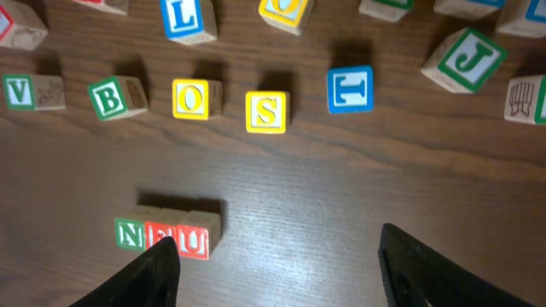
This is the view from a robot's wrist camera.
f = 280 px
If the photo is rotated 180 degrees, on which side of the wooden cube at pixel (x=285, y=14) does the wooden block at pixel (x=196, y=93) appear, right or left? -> Right.
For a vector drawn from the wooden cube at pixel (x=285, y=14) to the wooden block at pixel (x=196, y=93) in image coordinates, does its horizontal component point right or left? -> Left.
